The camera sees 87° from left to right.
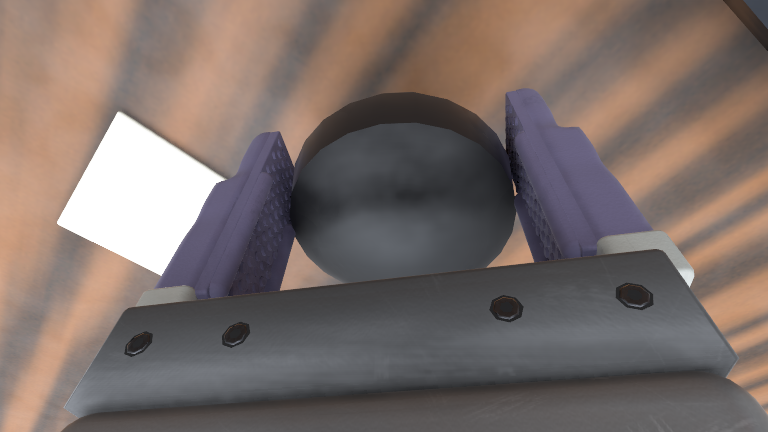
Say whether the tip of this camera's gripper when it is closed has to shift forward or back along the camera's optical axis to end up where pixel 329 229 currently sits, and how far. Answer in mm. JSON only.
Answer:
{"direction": "back", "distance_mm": 20}

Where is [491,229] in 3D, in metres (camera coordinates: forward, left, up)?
(0.131, -0.034, -0.004)

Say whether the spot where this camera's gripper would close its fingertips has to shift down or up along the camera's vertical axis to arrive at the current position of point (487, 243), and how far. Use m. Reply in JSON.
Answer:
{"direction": "down", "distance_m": 0.035}

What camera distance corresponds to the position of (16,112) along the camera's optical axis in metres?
0.200

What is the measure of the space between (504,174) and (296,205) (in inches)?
2.61

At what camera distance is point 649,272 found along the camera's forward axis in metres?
0.061

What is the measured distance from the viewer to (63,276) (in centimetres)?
27.8

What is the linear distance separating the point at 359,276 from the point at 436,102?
0.065 m

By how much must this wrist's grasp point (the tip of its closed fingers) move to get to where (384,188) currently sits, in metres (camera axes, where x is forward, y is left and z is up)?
(-0.031, 0.004, -0.018)

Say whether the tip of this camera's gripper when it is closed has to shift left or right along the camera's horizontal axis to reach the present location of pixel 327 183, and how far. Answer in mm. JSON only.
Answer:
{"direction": "left", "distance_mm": 21}

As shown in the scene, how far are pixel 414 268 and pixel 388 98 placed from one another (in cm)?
5.8

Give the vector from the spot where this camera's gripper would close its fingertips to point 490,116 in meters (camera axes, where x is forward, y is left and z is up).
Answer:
(0.043, -0.047, 0.021)

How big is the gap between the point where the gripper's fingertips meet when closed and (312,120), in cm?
6.4

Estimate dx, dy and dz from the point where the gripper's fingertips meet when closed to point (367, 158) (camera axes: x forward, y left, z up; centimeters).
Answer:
(-3.5, 0.9, -1.0)

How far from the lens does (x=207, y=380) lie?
0.061 m

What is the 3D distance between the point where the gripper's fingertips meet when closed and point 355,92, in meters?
0.052

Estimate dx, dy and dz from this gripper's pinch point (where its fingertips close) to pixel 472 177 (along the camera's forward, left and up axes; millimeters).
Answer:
(-31, -22, -15)

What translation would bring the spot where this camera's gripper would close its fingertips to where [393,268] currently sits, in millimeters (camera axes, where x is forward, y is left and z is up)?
(-8, 1, -44)

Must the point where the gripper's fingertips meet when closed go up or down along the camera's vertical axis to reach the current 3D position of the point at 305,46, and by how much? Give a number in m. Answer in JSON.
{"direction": "up", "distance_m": 0.047}

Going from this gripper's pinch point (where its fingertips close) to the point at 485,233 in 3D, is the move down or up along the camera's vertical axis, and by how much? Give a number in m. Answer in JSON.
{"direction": "down", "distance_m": 0.032}
